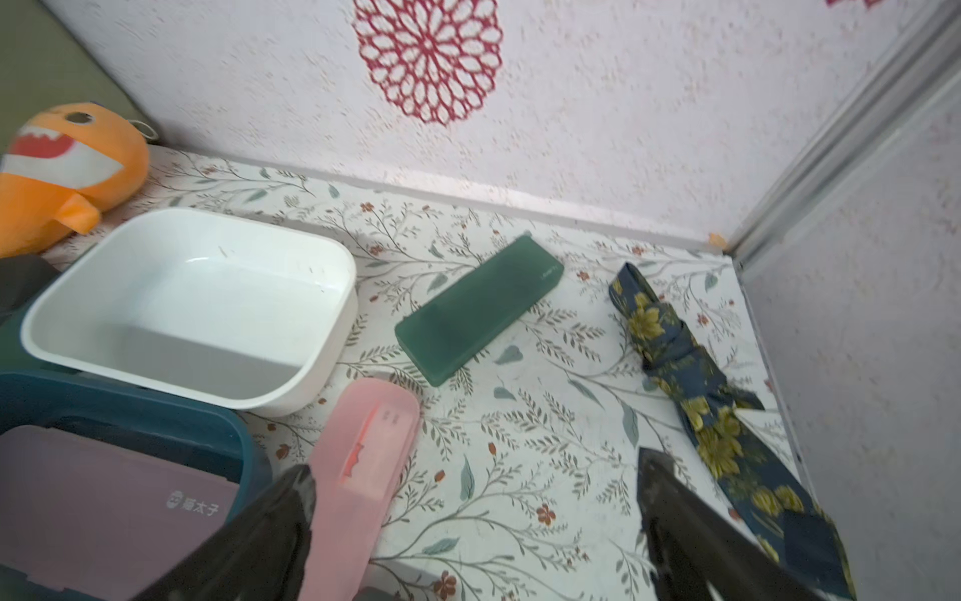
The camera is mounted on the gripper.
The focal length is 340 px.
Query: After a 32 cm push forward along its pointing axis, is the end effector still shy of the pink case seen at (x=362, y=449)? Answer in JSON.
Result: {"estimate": false}
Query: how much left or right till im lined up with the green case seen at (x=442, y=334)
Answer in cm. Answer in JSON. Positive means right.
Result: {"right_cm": -3.8}
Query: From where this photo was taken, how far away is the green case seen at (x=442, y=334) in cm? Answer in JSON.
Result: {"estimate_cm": 34.2}
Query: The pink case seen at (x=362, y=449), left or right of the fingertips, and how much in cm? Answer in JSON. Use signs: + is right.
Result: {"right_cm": -9.8}
